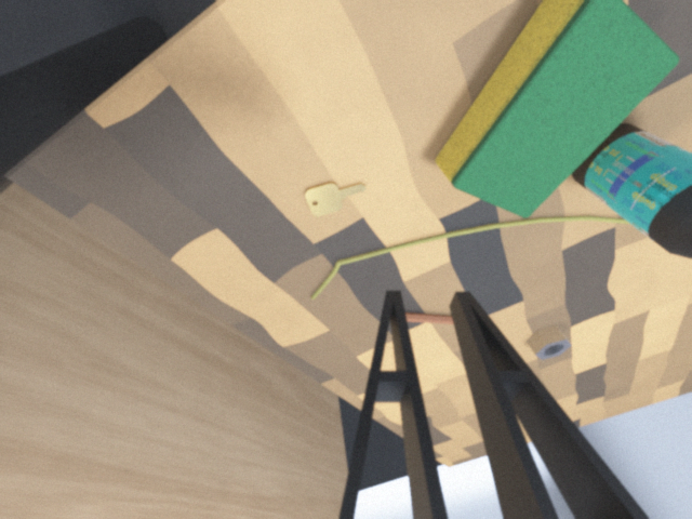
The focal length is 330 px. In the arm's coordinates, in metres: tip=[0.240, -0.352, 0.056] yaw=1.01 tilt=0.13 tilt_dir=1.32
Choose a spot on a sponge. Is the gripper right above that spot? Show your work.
Sponge: at (554, 101)
Where the gripper would land: (353, 128)
Error right in the picture ≈ 0.098 m
Error up in the picture ≈ 0.026 m
Picture right, in the arm's axes = (cos(yaw), sin(yaw)) = (cos(1.01), sin(1.01)) = (0.532, 0.847)
Picture up, in the arm's axes = (-sin(yaw), cos(yaw)) = (-0.847, 0.532)
Move = error right × picture right + error up × picture up = 0.098 × (0.532, 0.847) + 0.026 × (-0.847, 0.532) = (0.030, 0.097) m
New position = tip + move = (0.240, -0.352) + (0.030, 0.097) = (0.270, -0.255) m
Length of the move = √(0.030² + 0.097²) = 0.102 m
Lined up (within 0.02 m)? 0.102 ≥ 0.02, so no
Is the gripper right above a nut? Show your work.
Nut: at (547, 340)
Where the gripper would land: (353, 128)
Error right in the picture ≈ 0.243 m
Error up in the picture ≈ -0.245 m
Picture right, in the arm's axes = (cos(yaw), sin(yaw)) = (cos(1.01), sin(1.01)) = (0.532, 0.847)
Picture up, in the arm's axes = (-sin(yaw), cos(yaw)) = (-0.847, 0.532)
Move = error right × picture right + error up × picture up = 0.243 × (0.532, 0.847) + (-0.245) × (-0.847, 0.532) = (0.337, 0.075) m
New position = tip + move = (0.240, -0.352) + (0.337, 0.075) = (0.577, -0.277) m
Length of the move = √(0.337² + 0.075²) = 0.345 m
Lined up (within 0.02 m)? 0.345 ≥ 0.02, so no
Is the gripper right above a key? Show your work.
Key: at (330, 197)
Where the gripper would land: (353, 128)
Error right in the picture ≈ -0.014 m
Error up in the picture ≈ -0.047 m
Picture right, in the arm's axes = (cos(yaw), sin(yaw)) = (cos(1.01), sin(1.01)) = (0.532, 0.847)
Picture up, in the arm's axes = (-sin(yaw), cos(yaw)) = (-0.847, 0.532)
Move = error right × picture right + error up × picture up = -0.014 × (0.532, 0.847) + (-0.047) × (-0.847, 0.532) = (0.032, -0.037) m
New position = tip + move = (0.240, -0.352) + (0.032, -0.037) = (0.272, -0.389) m
Length of the move = √(0.032² + (-0.037)²) = 0.049 m
Lined up (within 0.02 m)? 0.049 ≥ 0.02, so no
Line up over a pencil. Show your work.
Pencil: at (428, 318)
Where the gripper would land: (353, 128)
Error right in the picture ≈ 0.087 m
Error up in the picture ≈ -0.192 m
Picture right, in the arm's axes = (cos(yaw), sin(yaw)) = (cos(1.01), sin(1.01)) = (0.532, 0.847)
Picture up, in the arm's axes = (-sin(yaw), cos(yaw)) = (-0.847, 0.532)
Move = error right × picture right + error up × picture up = 0.087 × (0.532, 0.847) + (-0.192) × (-0.847, 0.532) = (0.209, -0.028) m
New position = tip + move = (0.240, -0.352) + (0.209, -0.028) = (0.449, -0.380) m
Length of the move = √(0.209² + (-0.028)²) = 0.211 m
Lined up to begin with (within 0.02 m)? 0.211 ≥ 0.02, so no
